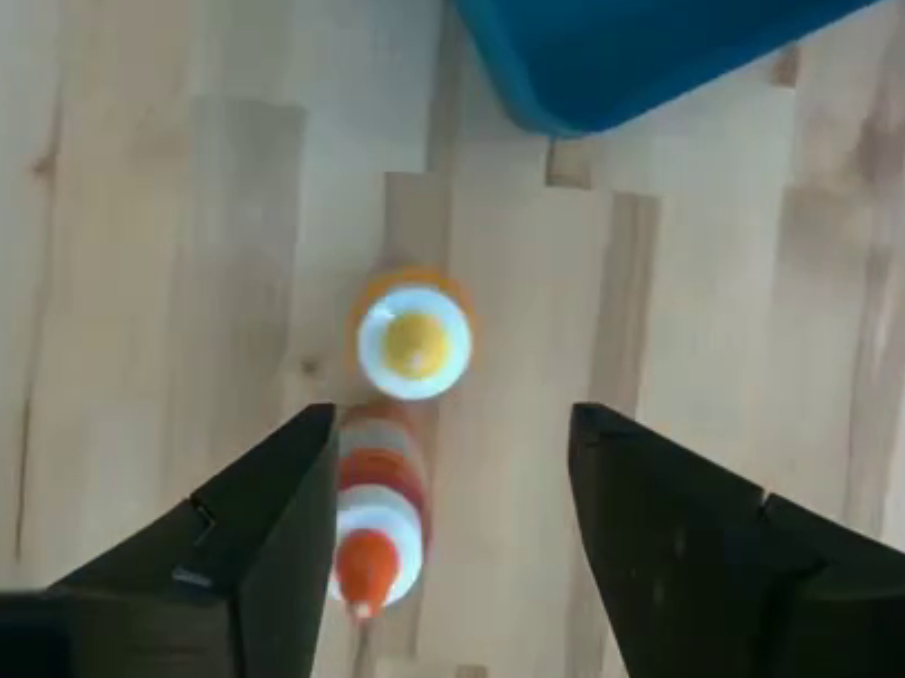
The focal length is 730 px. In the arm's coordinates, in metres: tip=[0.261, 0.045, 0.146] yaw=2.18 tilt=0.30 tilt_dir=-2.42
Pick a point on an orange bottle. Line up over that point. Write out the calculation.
Orange bottle: at (377, 507)
Going straight down, the gripper lands at: (453, 387)
Error right in the image ≈ -0.018 m
Error up in the image ≈ -0.030 m
Image right, in the arm's axes = (cos(yaw), sin(yaw)) = (cos(2.18), sin(2.18)) = (-0.572, 0.820)
Image up, in the arm's axes = (-sin(yaw), cos(yaw)) = (-0.820, -0.572)
Move = error right × image right + error up × image up = -0.018 × (-0.572, 0.820) + (-0.030) × (-0.820, -0.572) = (0.035, 0.002) m
Target = tip + move = (0.261, 0.045) + (0.035, 0.002) = (0.296, 0.047) m
Distance to move = √(0.035² + 0.002²) = 0.035 m
Lined up already (within 0.02 m)? 0.035 ≥ 0.02, so no
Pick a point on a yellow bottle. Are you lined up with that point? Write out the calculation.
Yellow bottle: at (415, 340)
Going straight down, the gripper lands at: (453, 387)
Error right in the image ≈ -0.008 m
Error up in the image ≈ 0.011 m
Image right, in the arm's axes = (cos(yaw), sin(yaw)) = (cos(2.18), sin(2.18)) = (-0.572, 0.820)
Image up, in the arm's axes = (-sin(yaw), cos(yaw)) = (-0.820, -0.572)
Move = error right × image right + error up × image up = -0.008 × (-0.572, 0.820) + 0.011 × (-0.820, -0.572) = (-0.004, -0.013) m
Target = tip + move = (0.261, 0.045) + (-0.004, -0.013) = (0.257, 0.032) m
Distance to move = √((-0.004)² + (-0.013)²) = 0.014 m
Lined up (within 0.02 m)? 0.014 < 0.02, so yes
